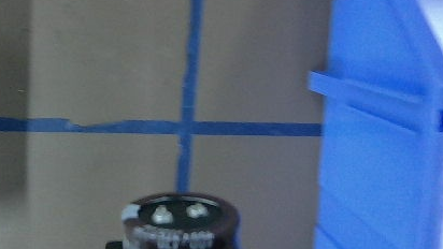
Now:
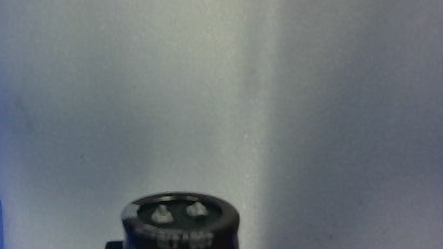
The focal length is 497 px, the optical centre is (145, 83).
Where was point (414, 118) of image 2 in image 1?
out of view
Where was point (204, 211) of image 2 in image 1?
on the gripper
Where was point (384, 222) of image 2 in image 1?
out of view
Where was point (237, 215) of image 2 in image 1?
on the gripper
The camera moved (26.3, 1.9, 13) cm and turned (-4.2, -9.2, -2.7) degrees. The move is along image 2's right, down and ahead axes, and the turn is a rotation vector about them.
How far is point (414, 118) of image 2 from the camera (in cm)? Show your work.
Same point in image 1: out of view, so can't triangulate
Depth by eye ≈ 18.3 cm
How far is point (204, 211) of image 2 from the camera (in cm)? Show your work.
Same point in image 1: it moves with the camera, so can't triangulate
Depth by eye ≈ 12.5 cm
